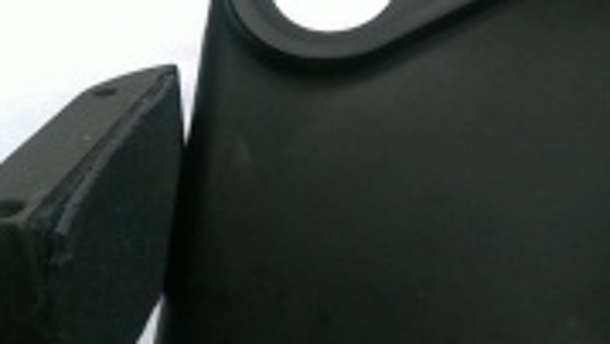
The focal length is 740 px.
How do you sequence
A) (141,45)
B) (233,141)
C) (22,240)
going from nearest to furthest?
(22,240) → (233,141) → (141,45)

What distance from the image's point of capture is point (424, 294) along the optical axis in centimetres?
8.0

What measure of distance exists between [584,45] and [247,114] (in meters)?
0.041

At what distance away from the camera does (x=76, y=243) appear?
0.230 ft

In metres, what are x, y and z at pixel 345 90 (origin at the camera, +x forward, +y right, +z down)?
(0.087, 0.005, -0.010)

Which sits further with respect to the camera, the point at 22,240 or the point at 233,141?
the point at 233,141

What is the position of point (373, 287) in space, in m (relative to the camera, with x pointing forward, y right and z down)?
(0.081, 0.008, 0.012)

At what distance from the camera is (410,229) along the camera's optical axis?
0.082 meters

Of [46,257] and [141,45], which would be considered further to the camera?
[141,45]

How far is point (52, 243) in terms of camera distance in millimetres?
68

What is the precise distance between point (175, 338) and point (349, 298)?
0.065ft

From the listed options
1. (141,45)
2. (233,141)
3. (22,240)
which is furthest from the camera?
(141,45)

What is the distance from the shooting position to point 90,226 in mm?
73

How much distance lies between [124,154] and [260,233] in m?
0.017

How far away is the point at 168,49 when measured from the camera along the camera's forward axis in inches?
10.37

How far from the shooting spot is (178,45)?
0.266 meters

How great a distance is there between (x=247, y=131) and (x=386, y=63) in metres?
0.018

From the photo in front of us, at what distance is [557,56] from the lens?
0.277ft

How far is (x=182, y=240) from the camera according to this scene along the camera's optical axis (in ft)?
0.290

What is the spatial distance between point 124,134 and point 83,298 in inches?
0.70

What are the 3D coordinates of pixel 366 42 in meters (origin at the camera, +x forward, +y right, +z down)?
(0.086, 0.007, -0.015)
